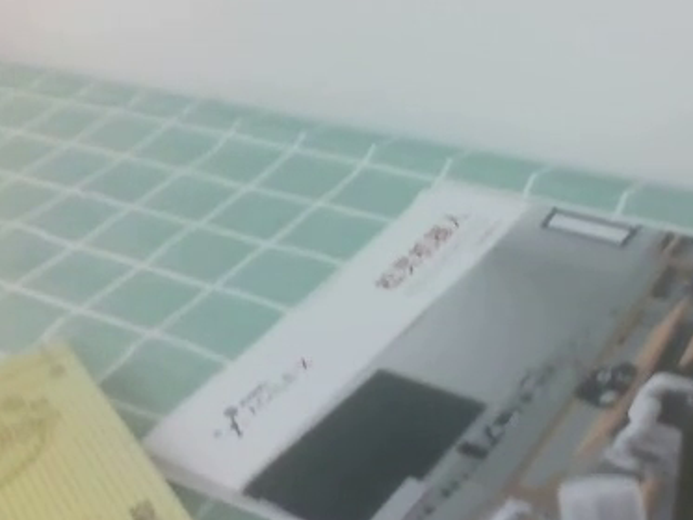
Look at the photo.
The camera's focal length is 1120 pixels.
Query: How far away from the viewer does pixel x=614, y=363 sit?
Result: 422 mm, roughly.
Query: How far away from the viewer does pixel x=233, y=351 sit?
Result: 471 mm, roughly.
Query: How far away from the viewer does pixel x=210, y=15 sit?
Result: 649 mm, roughly.
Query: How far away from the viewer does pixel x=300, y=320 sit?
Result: 481 mm, roughly.
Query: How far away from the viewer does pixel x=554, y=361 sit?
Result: 429 mm, roughly.
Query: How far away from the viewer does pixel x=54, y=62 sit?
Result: 767 mm, roughly.
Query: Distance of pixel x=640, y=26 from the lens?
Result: 489 mm, roughly.
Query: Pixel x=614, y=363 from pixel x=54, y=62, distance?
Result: About 487 mm, straight-line.
